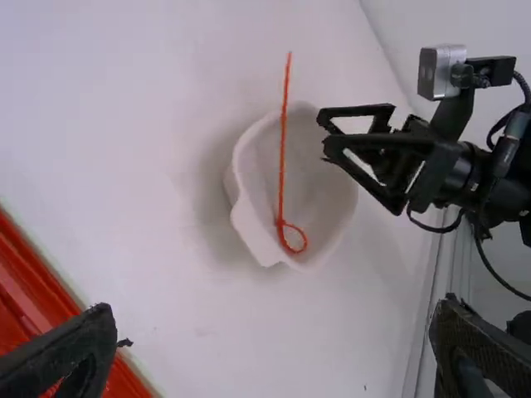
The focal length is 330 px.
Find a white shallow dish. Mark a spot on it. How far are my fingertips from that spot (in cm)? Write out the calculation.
Where the fingertips would meet: pixel (274, 319), depth: about 9.5 cm
White shallow dish: pixel (319, 192), depth: about 40.7 cm
Forward = object depth - fingertip depth = 40.7 - 9.5 = 31.2 cm
Right of the fingertips: about 5.9 cm
Down from the fingertips: about -4.6 cm
Total distance = sqrt(forward^2 + right^2 + down^2) = sqrt(31.2^2 + 5.9^2 + (-4.6)^2) = 32.1 cm
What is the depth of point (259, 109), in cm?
37.6
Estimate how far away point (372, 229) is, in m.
0.502
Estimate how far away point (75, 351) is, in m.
0.075
